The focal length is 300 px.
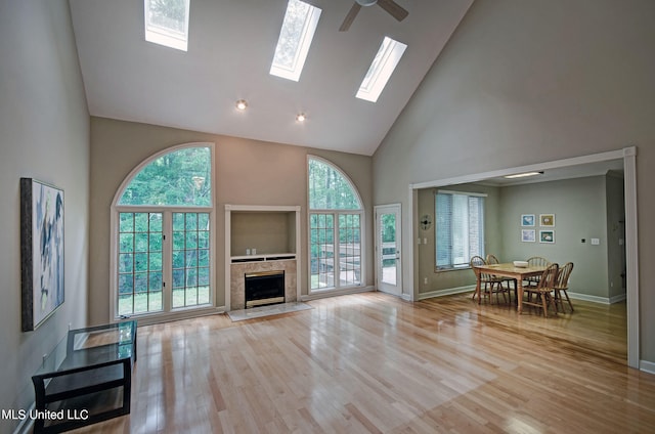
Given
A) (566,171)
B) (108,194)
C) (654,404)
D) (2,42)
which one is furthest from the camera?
(566,171)

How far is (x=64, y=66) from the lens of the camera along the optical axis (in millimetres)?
3441

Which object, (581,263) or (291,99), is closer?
(291,99)

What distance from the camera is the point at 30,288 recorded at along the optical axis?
241 centimetres

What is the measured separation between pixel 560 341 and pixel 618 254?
12.3 ft

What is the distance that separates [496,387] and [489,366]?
1.51 feet

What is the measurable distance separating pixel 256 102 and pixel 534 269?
597 cm

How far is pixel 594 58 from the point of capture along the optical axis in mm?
3594

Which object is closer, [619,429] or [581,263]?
[619,429]

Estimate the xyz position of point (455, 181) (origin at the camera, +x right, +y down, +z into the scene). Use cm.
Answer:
(229, -63, 540)

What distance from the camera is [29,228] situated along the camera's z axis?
2416 mm

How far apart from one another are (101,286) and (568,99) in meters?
7.07

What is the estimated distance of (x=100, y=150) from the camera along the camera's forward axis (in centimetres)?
471

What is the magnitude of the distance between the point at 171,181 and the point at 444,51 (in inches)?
209

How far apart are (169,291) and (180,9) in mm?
4238

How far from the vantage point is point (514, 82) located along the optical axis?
4.43m

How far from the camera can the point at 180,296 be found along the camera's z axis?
5293 millimetres

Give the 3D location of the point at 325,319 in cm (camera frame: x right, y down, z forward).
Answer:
(-3, 173, 511)

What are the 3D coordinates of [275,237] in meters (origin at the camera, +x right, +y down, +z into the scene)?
(-1.10, 0.45, 6.44)

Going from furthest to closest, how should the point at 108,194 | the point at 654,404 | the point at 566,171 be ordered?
the point at 566,171
the point at 108,194
the point at 654,404

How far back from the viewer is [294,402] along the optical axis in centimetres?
275

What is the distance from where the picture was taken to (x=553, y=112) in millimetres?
4008

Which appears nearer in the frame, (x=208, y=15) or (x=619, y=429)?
(x=619, y=429)
